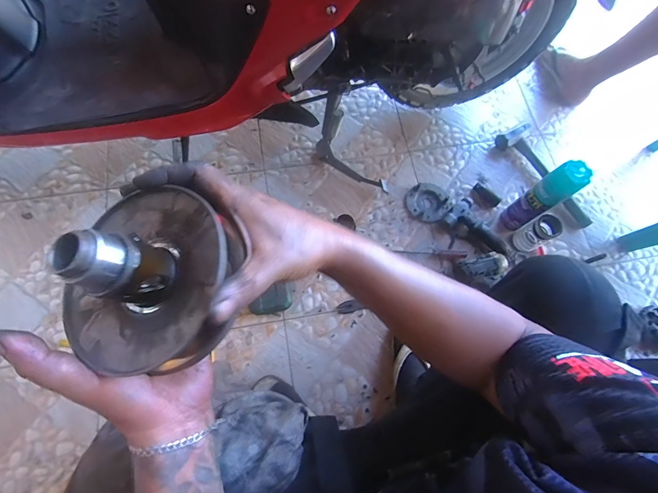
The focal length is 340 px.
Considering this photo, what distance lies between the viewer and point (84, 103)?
618 mm

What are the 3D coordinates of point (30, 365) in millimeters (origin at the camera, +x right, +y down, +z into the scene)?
(-184, 73, 213)

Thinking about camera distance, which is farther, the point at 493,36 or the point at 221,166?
the point at 221,166

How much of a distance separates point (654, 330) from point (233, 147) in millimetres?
1136

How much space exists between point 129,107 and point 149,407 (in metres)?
0.558

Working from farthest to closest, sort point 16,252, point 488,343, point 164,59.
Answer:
point 16,252, point 164,59, point 488,343

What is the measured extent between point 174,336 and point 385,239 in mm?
686

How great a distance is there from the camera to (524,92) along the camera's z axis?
112.7 cm

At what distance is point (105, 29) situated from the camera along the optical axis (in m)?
0.662

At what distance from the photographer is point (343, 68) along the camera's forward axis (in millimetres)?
716

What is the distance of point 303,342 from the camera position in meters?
0.800

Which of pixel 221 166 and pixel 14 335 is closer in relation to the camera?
pixel 14 335

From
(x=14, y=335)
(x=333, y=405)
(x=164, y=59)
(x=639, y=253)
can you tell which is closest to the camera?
(x=14, y=335)

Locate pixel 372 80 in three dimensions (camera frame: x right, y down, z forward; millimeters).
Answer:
(95, -364, 751)

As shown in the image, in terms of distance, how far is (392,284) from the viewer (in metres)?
0.314

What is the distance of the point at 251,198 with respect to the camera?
27.1cm

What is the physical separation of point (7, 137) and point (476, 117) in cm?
114.2

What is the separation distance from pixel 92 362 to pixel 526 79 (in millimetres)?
1370

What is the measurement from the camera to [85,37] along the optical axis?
658 millimetres

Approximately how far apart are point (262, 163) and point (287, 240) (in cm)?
72.9

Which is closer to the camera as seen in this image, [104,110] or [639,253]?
[104,110]

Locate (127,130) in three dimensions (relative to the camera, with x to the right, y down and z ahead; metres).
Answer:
(-0.384, -0.222, 0.658)

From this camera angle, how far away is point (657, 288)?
0.886m
